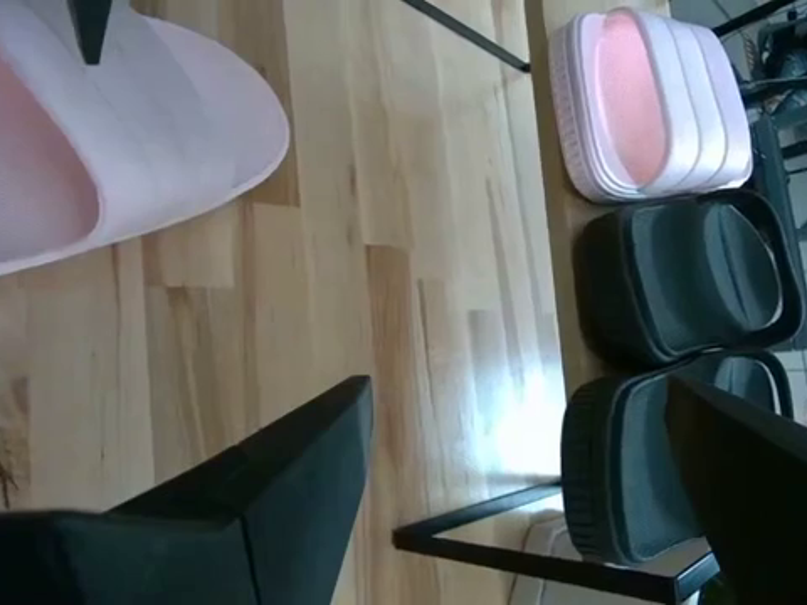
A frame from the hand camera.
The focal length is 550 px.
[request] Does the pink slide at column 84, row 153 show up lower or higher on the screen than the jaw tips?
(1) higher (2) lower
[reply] (1) higher
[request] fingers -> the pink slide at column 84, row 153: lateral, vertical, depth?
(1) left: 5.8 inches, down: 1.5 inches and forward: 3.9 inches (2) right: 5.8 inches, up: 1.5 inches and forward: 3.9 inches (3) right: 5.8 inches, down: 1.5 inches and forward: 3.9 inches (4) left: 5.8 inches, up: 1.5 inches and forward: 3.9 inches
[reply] (4) left: 5.8 inches, up: 1.5 inches and forward: 3.9 inches
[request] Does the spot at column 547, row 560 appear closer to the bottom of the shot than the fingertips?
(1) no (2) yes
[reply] (2) yes
